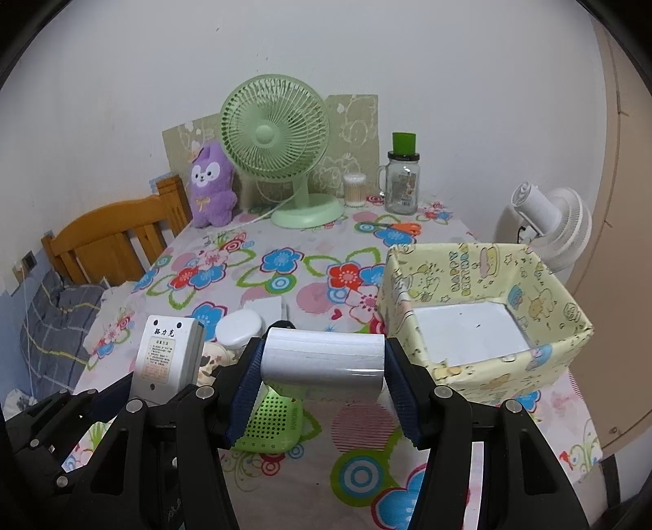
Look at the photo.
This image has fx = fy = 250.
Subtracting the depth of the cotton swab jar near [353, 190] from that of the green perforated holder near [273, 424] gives -0.37 m.
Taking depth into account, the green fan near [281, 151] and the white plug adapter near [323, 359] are 0.39 m apart.
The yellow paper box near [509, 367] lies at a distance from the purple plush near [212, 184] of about 0.64 m.
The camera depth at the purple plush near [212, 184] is 0.54 m.
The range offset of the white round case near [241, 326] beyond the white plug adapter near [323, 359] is 0.15 m.
